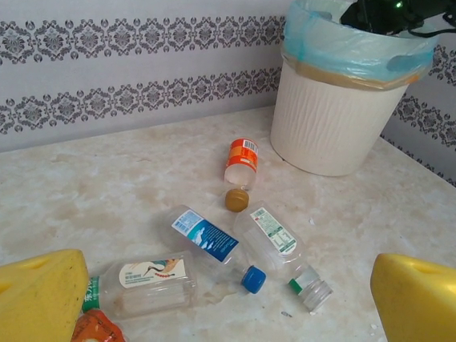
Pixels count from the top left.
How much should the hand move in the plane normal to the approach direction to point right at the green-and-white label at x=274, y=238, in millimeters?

Aligning the claw with the green-and-white label at x=274, y=238 in the gripper's own frame takes 63 millimeters to the right and 229 millimeters down.

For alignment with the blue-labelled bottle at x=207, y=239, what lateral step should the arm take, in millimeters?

Lining my fingers up with the blue-labelled bottle at x=207, y=239 takes a sideways move of 30 millimeters to the left.

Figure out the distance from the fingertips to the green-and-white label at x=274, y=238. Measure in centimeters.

The straight-line distance between the gripper tips and the green-and-white label at x=274, y=238 is 36.2 centimeters.

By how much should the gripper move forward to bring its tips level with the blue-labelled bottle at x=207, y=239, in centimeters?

In the pointing direction, the distance still to close between the jaws and the blue-labelled bottle at x=207, y=239 is 26.3 centimeters.

